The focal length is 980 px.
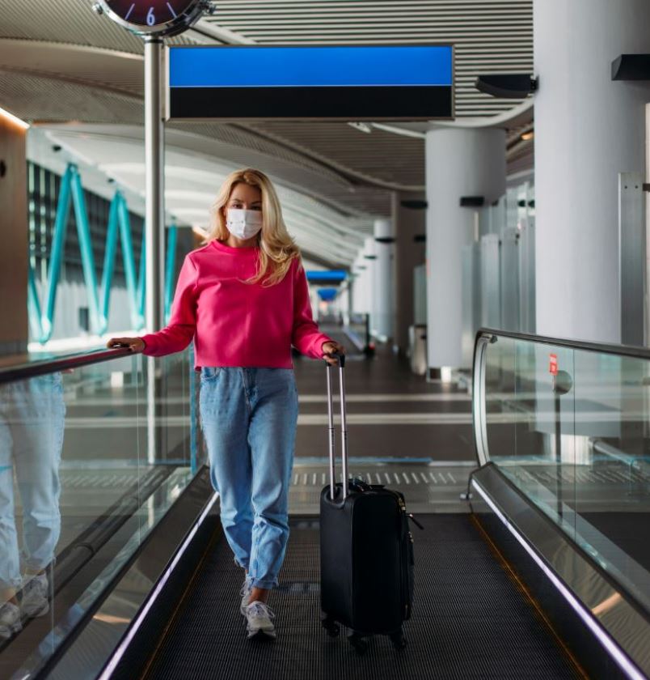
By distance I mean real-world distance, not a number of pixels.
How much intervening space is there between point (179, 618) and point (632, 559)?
1.78 metres

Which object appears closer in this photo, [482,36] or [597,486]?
[597,486]

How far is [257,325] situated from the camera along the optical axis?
12.1 feet

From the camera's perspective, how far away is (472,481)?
591cm

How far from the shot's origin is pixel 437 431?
9.84 meters

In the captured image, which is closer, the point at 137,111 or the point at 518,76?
the point at 518,76

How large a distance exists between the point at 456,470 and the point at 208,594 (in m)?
3.49

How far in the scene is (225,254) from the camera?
148 inches

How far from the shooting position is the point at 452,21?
1116 cm

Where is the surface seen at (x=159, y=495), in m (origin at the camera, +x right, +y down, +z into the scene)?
(-0.77, 0.73, 4.58)

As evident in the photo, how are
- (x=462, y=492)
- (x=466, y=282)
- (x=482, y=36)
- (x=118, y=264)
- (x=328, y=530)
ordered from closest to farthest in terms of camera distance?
(x=328, y=530) → (x=462, y=492) → (x=482, y=36) → (x=466, y=282) → (x=118, y=264)

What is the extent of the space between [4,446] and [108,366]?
3.82 ft

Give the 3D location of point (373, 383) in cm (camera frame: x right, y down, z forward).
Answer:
(82, 72, 1641)

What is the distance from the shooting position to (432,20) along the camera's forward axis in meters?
11.1

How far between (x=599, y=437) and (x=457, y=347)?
1209 centimetres

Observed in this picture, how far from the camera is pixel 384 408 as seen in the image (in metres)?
12.2

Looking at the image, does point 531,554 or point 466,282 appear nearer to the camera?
point 531,554

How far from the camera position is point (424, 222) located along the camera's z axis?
23.9 m

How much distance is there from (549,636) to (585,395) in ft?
3.10

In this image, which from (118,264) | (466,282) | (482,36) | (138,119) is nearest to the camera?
(482,36)

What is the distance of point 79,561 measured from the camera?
3.09m

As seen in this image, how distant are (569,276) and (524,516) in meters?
3.26

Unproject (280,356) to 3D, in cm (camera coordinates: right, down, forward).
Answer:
(-17, 6, 369)
